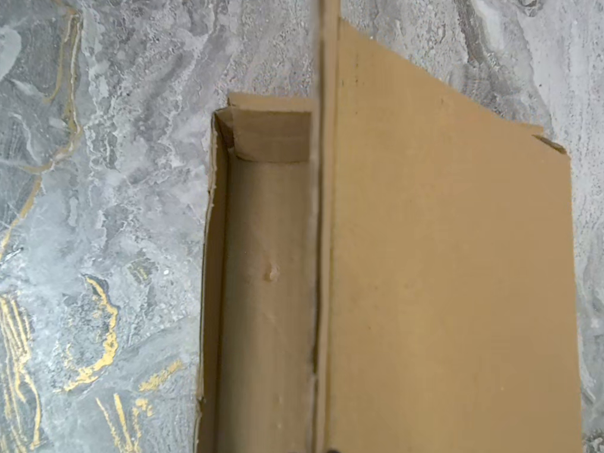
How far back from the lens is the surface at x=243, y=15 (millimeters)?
240 mm

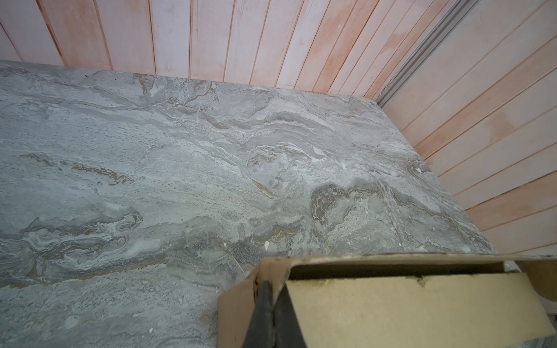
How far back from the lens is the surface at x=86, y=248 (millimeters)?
219 mm

